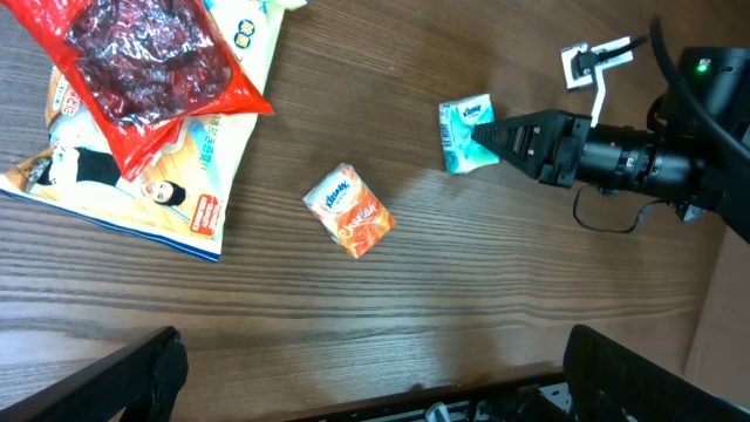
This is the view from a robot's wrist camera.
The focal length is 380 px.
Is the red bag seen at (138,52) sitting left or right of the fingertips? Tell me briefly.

Left, that's it.

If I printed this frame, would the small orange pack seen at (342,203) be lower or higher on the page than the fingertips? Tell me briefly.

The small orange pack seen at (342,203) is higher in the frame.

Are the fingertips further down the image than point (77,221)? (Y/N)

Y.

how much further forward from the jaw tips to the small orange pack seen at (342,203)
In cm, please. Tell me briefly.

Roughly 22.8 cm.

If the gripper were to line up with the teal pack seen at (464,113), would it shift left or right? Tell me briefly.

right

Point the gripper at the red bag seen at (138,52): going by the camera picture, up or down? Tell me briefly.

Direction: up.

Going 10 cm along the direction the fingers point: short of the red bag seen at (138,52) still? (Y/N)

Y

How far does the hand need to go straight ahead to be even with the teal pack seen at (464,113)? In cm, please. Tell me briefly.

Still 31.2 cm.

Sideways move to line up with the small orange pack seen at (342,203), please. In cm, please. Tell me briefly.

2.6 cm left.

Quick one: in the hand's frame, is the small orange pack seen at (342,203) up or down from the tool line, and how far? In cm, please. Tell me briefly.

Move 6.5 cm down.

